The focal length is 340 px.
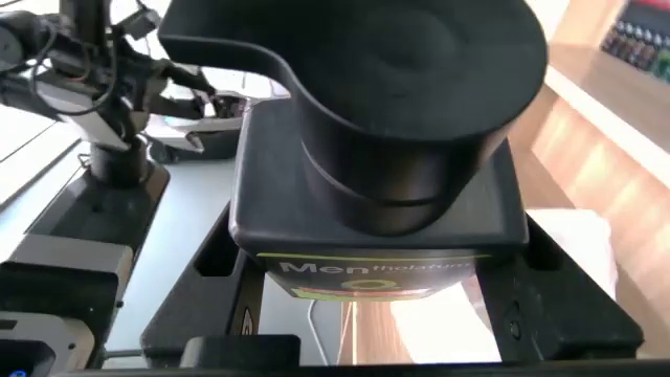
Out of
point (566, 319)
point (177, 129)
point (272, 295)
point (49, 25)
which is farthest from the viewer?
point (177, 129)

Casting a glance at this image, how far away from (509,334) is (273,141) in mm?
76

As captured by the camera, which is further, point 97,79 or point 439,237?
point 97,79

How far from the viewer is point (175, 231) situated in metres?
1.571

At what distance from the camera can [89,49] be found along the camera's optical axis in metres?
0.478

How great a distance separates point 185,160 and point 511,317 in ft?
6.930

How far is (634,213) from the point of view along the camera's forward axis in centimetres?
60.3

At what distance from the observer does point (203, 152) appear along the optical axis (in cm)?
190.9

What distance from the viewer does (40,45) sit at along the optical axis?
1.584ft

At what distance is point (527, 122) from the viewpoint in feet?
2.762

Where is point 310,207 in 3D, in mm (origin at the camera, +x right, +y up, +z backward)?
(-5, -5, -76)

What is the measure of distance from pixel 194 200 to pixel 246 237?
5.919 ft

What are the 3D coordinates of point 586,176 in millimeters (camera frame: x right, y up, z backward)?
(542, 20, -731)

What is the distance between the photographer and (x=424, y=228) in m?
0.076

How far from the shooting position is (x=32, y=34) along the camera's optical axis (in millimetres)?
475

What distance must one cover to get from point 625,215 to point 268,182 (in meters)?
0.774

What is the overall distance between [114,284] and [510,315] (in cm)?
57.4

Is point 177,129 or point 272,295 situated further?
point 177,129

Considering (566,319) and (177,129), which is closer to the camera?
(566,319)

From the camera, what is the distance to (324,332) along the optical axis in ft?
4.129

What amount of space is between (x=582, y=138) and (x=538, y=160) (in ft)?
0.480

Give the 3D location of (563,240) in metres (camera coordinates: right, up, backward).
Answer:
(0.310, -0.074, -0.460)

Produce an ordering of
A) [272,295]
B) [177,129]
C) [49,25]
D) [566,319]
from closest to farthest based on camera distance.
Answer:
[566,319] < [49,25] < [272,295] < [177,129]
